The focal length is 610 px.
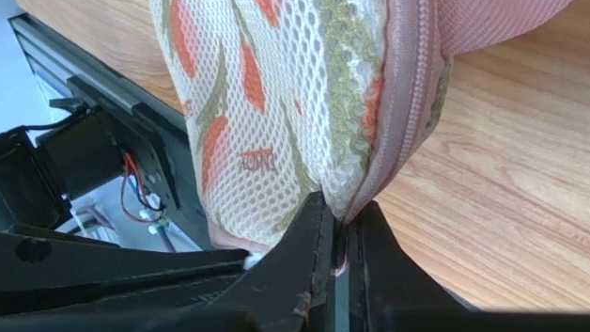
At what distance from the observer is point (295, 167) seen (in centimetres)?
16.1

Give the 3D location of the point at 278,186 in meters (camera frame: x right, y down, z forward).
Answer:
(-0.004, 0.006, 0.170)

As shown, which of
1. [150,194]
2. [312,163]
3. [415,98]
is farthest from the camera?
[150,194]

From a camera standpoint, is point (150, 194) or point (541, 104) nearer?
point (541, 104)

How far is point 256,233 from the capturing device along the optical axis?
18.2 centimetres

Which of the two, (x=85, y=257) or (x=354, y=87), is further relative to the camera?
(x=85, y=257)

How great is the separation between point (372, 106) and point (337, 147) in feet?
0.042

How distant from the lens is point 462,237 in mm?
222

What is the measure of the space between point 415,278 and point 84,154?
476mm

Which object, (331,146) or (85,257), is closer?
(331,146)

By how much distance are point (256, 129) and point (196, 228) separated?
0.342 meters

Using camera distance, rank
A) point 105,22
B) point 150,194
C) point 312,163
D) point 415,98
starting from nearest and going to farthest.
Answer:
point 415,98 < point 312,163 < point 105,22 < point 150,194

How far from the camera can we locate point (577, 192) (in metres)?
0.166

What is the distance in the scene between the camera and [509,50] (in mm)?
161

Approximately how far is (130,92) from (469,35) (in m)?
0.434

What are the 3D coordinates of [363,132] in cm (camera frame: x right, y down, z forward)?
(1.3, -0.6, 11.4)

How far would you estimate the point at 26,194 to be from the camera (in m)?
0.490

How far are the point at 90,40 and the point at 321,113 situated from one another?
17.15 inches

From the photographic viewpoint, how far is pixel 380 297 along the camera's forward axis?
0.273 ft

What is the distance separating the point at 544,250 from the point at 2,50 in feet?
2.521

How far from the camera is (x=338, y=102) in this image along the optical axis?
11.7cm

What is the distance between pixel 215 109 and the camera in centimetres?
19.7

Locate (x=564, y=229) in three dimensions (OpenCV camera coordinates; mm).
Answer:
(82, 19, 178)
